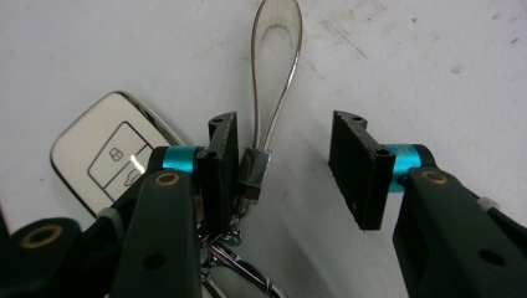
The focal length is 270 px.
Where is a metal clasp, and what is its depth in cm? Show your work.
Location: (254, 174)
Edges: (244, 196), (258, 150)
Size in the image = sqrt((258 - 244)^2 + (196 - 150)^2) = 48 px
Real size: about 1.7 cm
Distance from the camera = focal length * real size / size in the image = 270 * 1.7 / 48 = 9.6 cm
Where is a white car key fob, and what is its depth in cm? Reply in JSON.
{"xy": [106, 155], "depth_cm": 10.7}
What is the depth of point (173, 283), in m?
0.042
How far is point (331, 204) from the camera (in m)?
0.103
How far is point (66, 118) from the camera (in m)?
0.120
